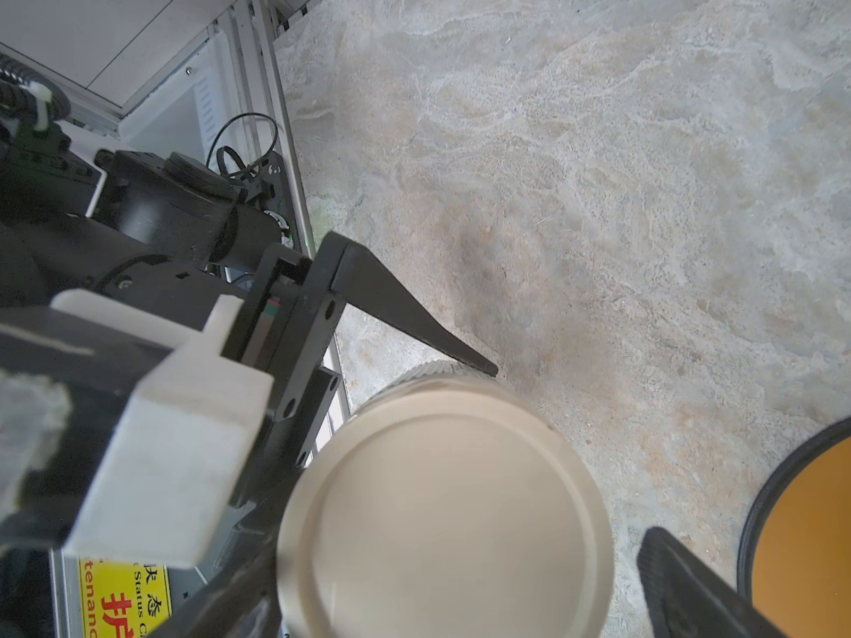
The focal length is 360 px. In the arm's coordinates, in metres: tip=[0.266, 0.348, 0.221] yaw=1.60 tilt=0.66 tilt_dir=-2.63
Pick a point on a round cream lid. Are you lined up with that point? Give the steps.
Round cream lid: at (444, 530)
Where the gripper would land if lowered straight down: (557, 430)
Offset right in the picture ≈ -0.001 m
Offset up in the picture ≈ 0.007 m, after correcting for the viewing angle (in raw pixels, the point is below the landing spot)
Picture right, in the arm's axes = (cos(yaw), sin(yaw)) = (cos(1.60), sin(1.60)) = (-0.029, 1.000)
Picture up, in the arm's axes = (-sin(yaw), cos(yaw)) = (-1.000, -0.029)
Move = offset right × picture right + offset up × picture up = -0.001 × (-0.029, 1.000) + 0.007 × (-1.000, -0.029) = (-0.007, -0.001) m
New position = tip + move = (0.266, 0.348) + (-0.007, -0.001) = (0.259, 0.347) m
Length of the move = √((-0.007)² + (-0.001)²) = 0.007 m
Lined up (within 0.02 m)? 0.007 < 0.02, so yes
